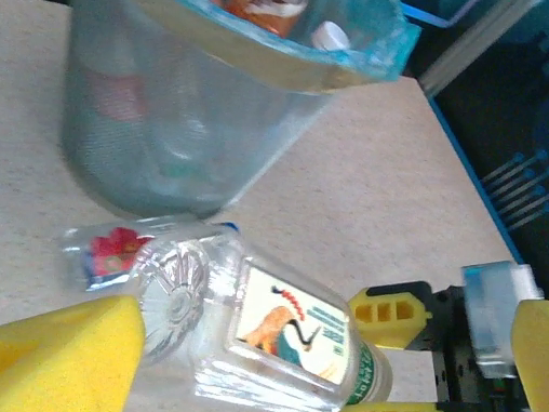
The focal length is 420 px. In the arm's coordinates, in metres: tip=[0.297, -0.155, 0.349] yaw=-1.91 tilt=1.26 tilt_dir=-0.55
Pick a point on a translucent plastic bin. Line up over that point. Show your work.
Translucent plastic bin: at (136, 123)
Spot straight below the gripper: (213, 385)
Offset right in the image ≈ -0.055 m
Offset up in the image ≈ 0.196 m
Image right, in the arm's axes = (cos(yaw), sin(yaw)) = (cos(-1.91), sin(-1.91)) = (-0.333, -0.943)
Image up, in the arm's axes = (-sin(yaw), cos(yaw)) = (0.943, -0.333)
Move = offset right × image right + offset up × image up = -0.055 × (-0.333, -0.943) + 0.196 × (0.943, -0.333) = (0.203, -0.013) m
Target = tip + move = (0.297, -0.155) + (0.203, -0.013) = (0.500, -0.168) m
Length of the move = √(0.203² + (-0.013)²) = 0.203 m
Lined up to begin with (within 0.02 m)? 0.203 ≥ 0.02, so no
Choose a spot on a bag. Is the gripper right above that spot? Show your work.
Bag: at (298, 58)
Spot straight below the gripper: (213, 385)
Offset right in the image ≈ 0.013 m
Offset up in the image ≈ 0.173 m
Image right, in the arm's axes = (cos(yaw), sin(yaw)) = (cos(-1.91), sin(-1.91)) = (-0.333, -0.943)
Image up, in the arm's axes = (-sin(yaw), cos(yaw)) = (0.943, -0.333)
Move = offset right × image right + offset up × image up = 0.013 × (-0.333, -0.943) + 0.173 × (0.943, -0.333) = (0.159, -0.070) m
Target = tip + move = (0.297, -0.155) + (0.159, -0.070) = (0.456, -0.225) m
Length of the move = √(0.159² + (-0.070)²) = 0.174 m
Lined up (within 0.02 m)? 0.174 ≥ 0.02, so no
